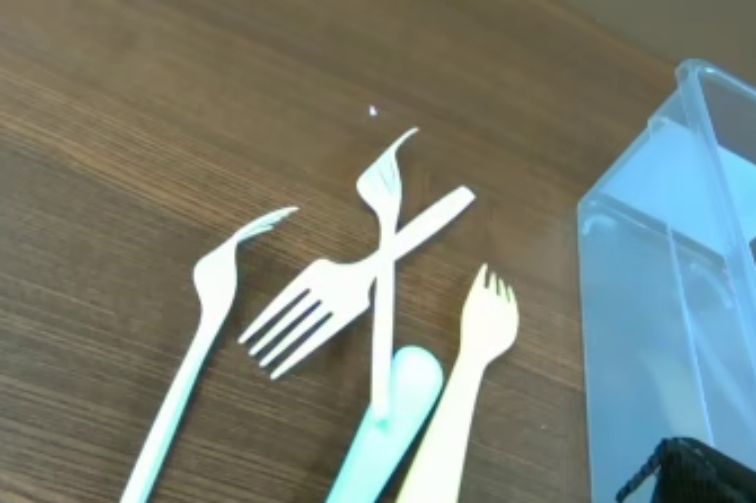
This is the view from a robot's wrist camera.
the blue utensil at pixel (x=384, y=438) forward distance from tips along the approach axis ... 4.9 in
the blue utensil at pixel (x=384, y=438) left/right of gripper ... right
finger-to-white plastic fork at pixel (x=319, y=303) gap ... 7.1 in
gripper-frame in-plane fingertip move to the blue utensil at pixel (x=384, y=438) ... 1.1 in right, 4.4 in down
